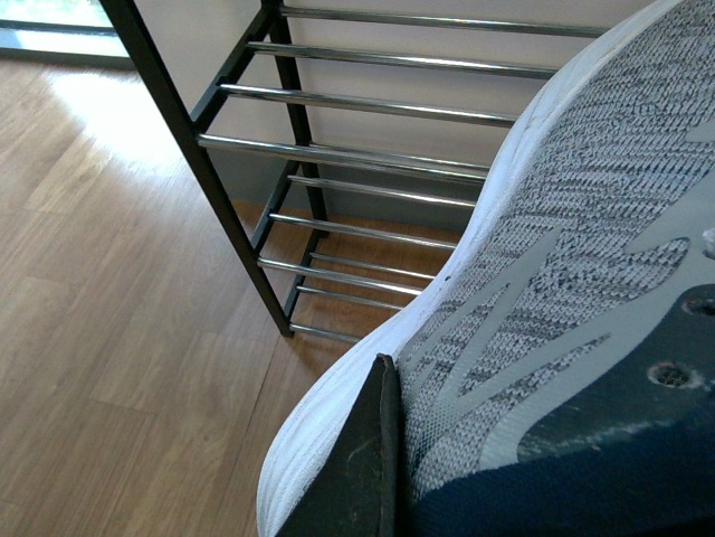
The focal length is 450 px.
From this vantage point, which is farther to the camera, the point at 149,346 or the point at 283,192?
the point at 149,346

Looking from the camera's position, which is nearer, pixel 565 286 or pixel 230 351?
pixel 565 286

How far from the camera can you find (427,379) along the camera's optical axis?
0.275ft

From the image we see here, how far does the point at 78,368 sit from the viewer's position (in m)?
0.684

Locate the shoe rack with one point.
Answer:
(335,156)

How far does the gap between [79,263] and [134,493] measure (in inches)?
17.05

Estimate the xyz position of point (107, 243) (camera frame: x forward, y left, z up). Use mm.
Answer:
(819, 460, 58)

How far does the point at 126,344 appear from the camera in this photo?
0.697m

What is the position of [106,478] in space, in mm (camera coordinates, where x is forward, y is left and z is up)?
(595, 336, -274)

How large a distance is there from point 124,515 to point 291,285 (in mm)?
366

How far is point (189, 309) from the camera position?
0.718 metres

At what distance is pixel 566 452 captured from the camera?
0.200 feet

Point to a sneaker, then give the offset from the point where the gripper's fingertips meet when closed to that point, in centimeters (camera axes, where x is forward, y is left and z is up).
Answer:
(559, 280), offset (-2.0, -2.9, 2.0)

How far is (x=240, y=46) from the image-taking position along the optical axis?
395 millimetres

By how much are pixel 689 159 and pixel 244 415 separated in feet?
2.022

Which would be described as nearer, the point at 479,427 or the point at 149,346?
the point at 479,427

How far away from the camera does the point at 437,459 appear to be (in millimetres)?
68

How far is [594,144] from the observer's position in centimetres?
10.9

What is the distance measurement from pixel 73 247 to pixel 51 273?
60mm
